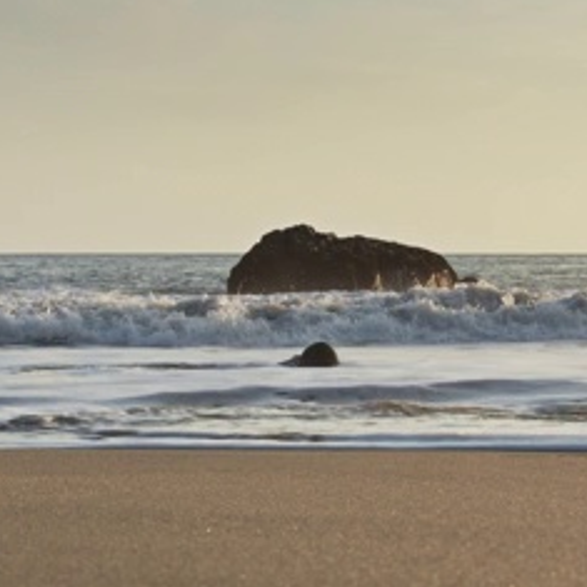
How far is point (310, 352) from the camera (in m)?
10.62
